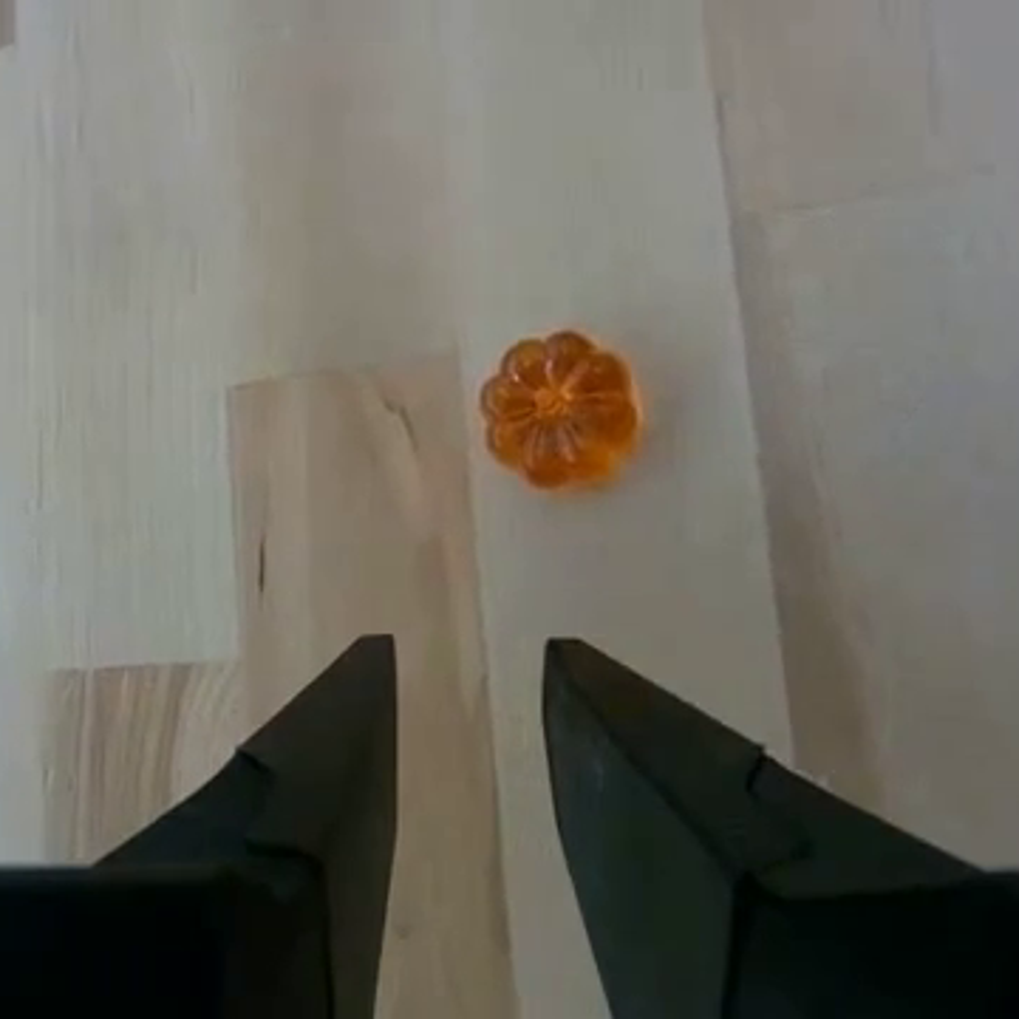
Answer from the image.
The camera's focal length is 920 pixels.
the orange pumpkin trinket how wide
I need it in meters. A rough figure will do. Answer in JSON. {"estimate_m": 0.02}
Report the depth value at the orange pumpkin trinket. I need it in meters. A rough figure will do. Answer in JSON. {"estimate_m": 0.14}
